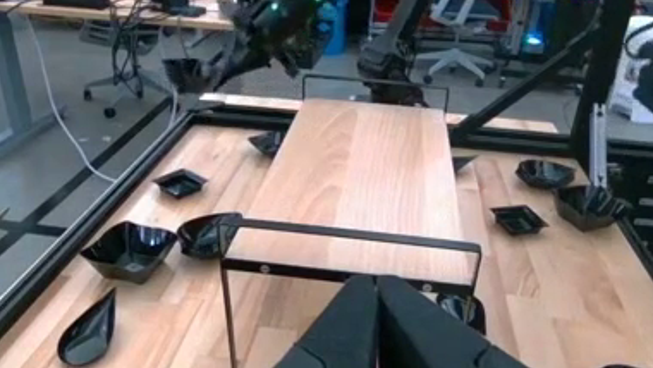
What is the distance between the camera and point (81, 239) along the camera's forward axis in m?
0.698

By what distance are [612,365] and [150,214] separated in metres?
0.593

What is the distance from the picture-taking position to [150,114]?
128.77 inches

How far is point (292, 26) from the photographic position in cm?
84.7

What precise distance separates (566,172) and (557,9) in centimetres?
352.9

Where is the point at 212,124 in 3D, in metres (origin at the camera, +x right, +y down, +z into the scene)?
(-0.220, -0.113, 1.081)

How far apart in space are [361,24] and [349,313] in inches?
168.51

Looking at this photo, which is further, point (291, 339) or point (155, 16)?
point (155, 16)

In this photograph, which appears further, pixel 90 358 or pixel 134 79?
pixel 134 79

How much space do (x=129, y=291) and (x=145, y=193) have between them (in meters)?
0.230

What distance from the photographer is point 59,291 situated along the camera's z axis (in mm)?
615

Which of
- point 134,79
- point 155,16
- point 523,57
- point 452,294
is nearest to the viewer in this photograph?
point 452,294

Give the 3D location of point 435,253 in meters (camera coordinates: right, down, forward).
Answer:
(0.090, 0.057, 0.456)

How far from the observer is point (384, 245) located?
0.469 m

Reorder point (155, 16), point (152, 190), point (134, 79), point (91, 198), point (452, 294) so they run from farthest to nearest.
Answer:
point (134, 79)
point (91, 198)
point (155, 16)
point (152, 190)
point (452, 294)

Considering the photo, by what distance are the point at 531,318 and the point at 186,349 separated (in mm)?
378

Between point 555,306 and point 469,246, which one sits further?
point 555,306

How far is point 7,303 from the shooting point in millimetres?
575

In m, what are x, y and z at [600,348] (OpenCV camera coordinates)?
(0.293, 0.176, 0.584)

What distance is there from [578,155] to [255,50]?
0.595 meters

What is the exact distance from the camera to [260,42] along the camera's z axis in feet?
2.769

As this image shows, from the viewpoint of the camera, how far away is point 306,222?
495mm

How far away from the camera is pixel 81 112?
3.256m
